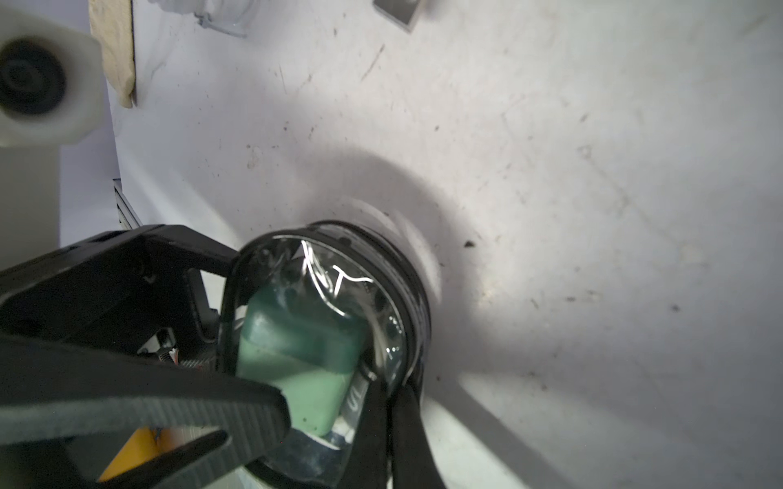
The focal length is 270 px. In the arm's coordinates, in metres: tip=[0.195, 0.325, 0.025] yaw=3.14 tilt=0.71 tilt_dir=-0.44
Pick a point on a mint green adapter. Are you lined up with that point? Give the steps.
Mint green adapter: pixel (296, 352)
Spot straight below the gripper: (412, 372)
Gap right in the image ≈ -0.022 m
Gap up in the image ≈ 0.016 m
Image right, in the arm's axes = (cos(yaw), sin(yaw)) = (cos(3.14), sin(3.14)) = (-1.000, 0.002)
Image up, in the arm's axes = (-sin(yaw), cos(yaw)) = (-0.002, -1.000)
Move = gap right × image right + gap up × image up = -0.022 × (-1.000, 0.002) + 0.016 × (-0.002, -1.000) = (0.022, -0.016) m
Goal = tip + move = (0.195, 0.325) + (0.022, -0.016) = (0.217, 0.309) m
Distance to move = √(0.022² + (-0.016)²) = 0.027 m
Lined up (within 0.02 m)? 0.027 ≥ 0.02, so no
